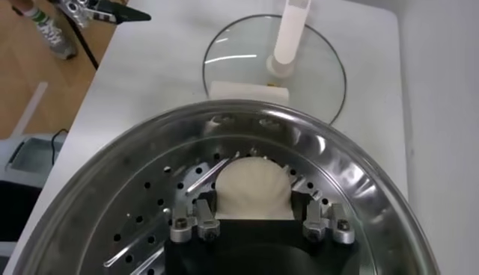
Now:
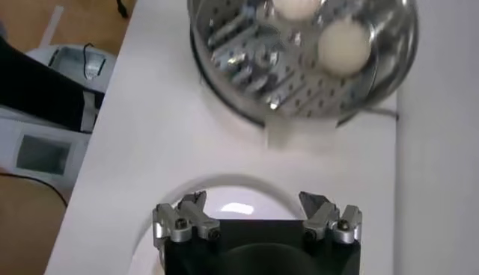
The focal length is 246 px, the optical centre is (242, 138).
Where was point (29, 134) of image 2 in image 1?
out of view
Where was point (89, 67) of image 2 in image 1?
[58, 158]
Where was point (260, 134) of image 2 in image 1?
out of view
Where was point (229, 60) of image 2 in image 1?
out of view
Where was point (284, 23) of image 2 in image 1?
hidden
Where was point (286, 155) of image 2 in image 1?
out of view
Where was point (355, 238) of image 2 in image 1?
on the gripper
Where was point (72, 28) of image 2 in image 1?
[53, 105]
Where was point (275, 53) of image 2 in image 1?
out of view
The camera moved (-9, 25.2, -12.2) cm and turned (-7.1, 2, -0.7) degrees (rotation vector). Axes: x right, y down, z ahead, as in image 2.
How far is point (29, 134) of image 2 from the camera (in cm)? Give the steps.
Match in image 1: out of view, so can't triangulate
Depth by eye ≈ 88.7 cm
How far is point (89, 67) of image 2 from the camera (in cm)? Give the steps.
Match in image 1: (58, 158)
Lens distortion: small
With the camera's turn undone = (58, 158) rotated by (7.1, -2, 0.7) degrees = (45, 125)
Parallax in y = 125 − 67 = 58 px
Pixels from centre = 125 − 138 = -13 px
Depth = (focal length × move down − pixels from centre × move ahead) ÷ parallax = (246 × 25.2 − (-13) × (-12.2)) ÷ 58 = (6199.2 − 158.6) ÷ 58 = 6040.6 ÷ 58 = 104.1 cm
